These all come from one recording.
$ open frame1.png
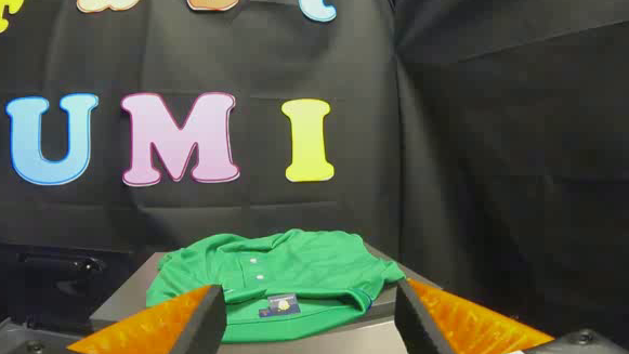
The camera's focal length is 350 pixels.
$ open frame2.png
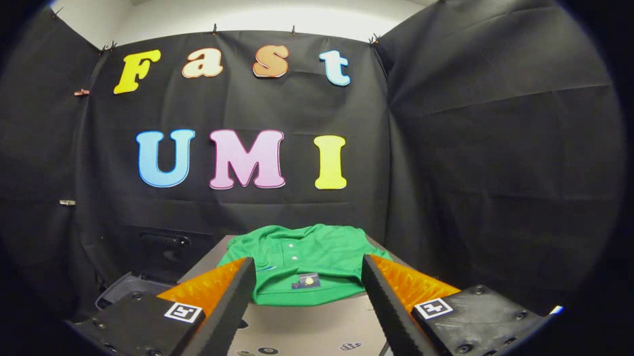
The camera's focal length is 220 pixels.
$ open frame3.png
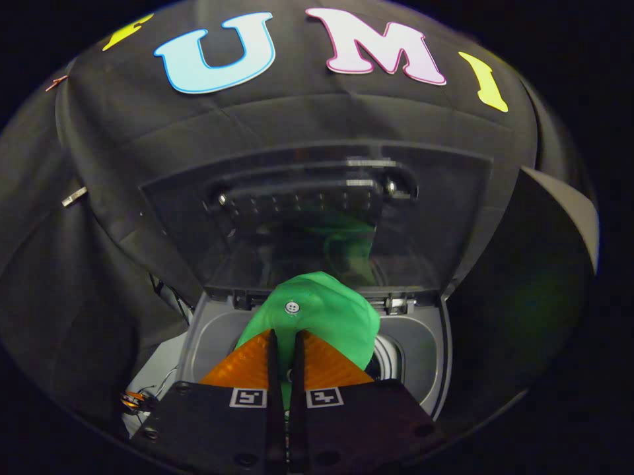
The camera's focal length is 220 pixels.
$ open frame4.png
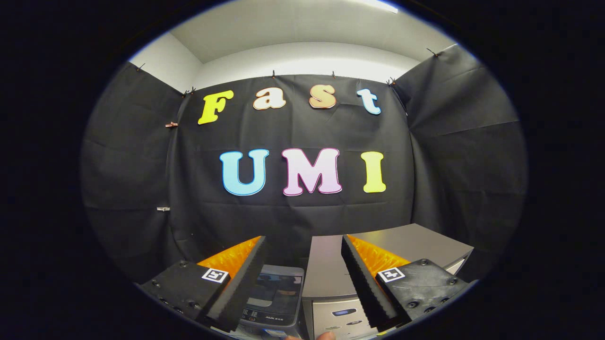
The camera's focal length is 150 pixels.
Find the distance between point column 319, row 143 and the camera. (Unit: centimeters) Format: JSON {"value_cm": 92.1}
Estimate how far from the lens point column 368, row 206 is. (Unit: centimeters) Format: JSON {"value_cm": 88.3}
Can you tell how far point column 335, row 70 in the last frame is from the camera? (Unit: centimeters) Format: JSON {"value_cm": 101.3}
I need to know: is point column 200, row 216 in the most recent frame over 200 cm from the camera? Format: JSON {"value": false}
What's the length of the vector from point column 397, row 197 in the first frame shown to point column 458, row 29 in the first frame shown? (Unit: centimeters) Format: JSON {"value_cm": 62.0}
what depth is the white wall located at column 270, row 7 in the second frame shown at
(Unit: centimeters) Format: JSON {"value_cm": 103.9}
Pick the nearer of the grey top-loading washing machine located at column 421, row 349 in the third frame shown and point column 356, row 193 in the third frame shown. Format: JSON {"value": "point column 356, row 193 in the third frame shown"}
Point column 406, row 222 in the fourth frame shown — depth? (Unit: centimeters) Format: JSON {"value_cm": 83.7}
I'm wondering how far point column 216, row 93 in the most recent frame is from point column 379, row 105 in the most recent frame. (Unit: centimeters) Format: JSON {"value_cm": 130.4}
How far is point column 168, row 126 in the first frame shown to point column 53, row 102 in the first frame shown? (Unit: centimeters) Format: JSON {"value_cm": 39.0}
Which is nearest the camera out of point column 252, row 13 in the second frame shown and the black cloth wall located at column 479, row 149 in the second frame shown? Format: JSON {"value": "black cloth wall located at column 479, row 149 in the second frame shown"}
